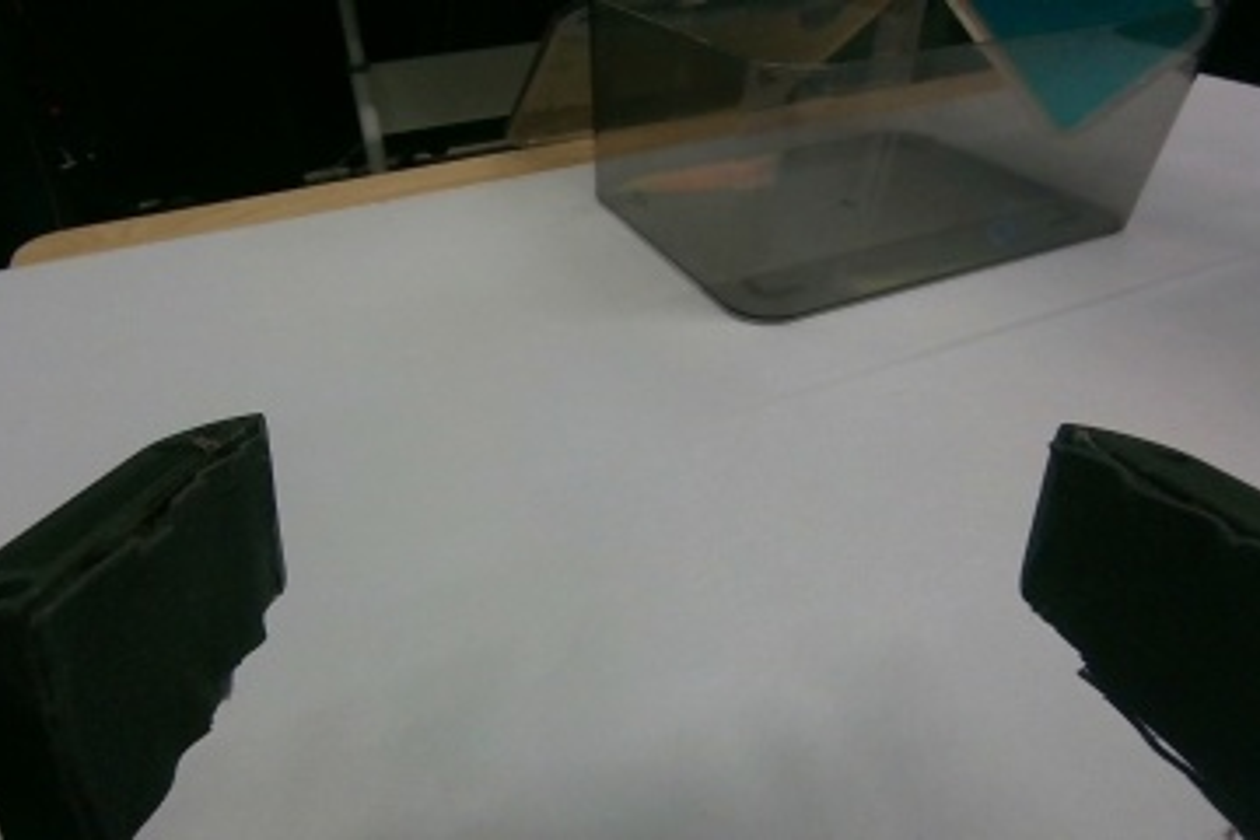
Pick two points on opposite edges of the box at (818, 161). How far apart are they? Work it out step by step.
Actual size: about 25.3 cm
Edges: (600, 161), (1153, 161)
Size in pixels = 1153 - 600 = 553 px
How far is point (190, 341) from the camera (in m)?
0.316
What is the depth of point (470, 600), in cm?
20.6
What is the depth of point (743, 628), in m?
0.197
